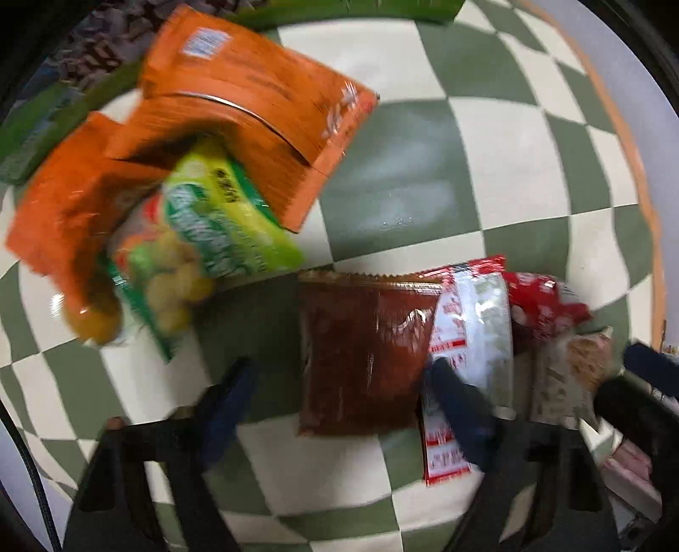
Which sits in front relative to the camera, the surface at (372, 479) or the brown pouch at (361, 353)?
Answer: the brown pouch at (361, 353)
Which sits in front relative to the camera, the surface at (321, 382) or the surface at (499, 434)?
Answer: the surface at (499, 434)
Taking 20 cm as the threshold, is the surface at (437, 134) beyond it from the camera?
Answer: nope
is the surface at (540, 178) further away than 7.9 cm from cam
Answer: yep
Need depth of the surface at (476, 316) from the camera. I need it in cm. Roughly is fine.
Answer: approx. 11 cm
